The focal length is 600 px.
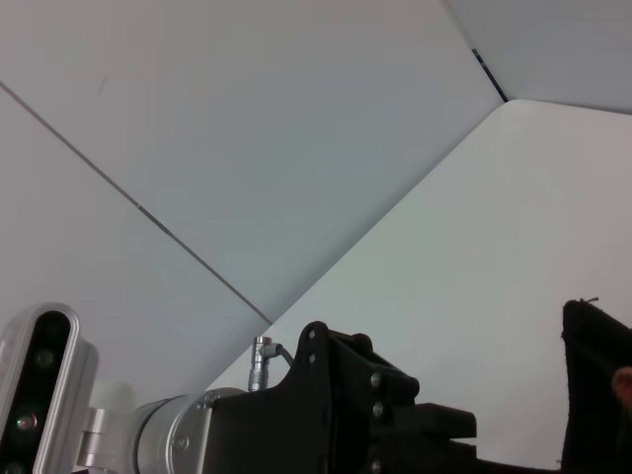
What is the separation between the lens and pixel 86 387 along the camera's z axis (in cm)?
28.3

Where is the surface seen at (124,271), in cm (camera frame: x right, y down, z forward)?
(-21.9, 3.6, 66.5)

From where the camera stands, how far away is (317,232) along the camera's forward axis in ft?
2.388

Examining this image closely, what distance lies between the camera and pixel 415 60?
2.277ft

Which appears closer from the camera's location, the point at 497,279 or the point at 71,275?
the point at 497,279

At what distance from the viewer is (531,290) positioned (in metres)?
0.495

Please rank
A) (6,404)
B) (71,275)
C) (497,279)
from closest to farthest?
(6,404) < (497,279) < (71,275)

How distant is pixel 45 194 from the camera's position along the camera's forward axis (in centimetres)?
61.2

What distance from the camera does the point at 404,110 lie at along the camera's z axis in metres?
0.711

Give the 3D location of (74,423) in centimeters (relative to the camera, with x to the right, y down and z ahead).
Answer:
(-11.2, 8.4, 27.3)

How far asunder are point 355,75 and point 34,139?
343 mm

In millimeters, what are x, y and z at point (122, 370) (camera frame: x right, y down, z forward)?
(-234, 155, 704)

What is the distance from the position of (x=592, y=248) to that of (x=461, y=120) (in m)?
0.303

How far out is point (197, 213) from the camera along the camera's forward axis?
2.201 feet

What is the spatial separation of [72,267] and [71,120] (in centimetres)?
15.6

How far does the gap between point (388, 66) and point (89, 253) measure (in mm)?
391

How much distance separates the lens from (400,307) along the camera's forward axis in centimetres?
59.4

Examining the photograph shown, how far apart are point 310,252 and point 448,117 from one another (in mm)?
237

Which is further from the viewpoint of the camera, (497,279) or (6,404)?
(497,279)

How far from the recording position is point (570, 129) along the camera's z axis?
0.611 m

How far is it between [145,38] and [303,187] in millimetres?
231

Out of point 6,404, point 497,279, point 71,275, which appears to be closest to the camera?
point 6,404

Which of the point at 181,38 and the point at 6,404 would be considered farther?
the point at 181,38
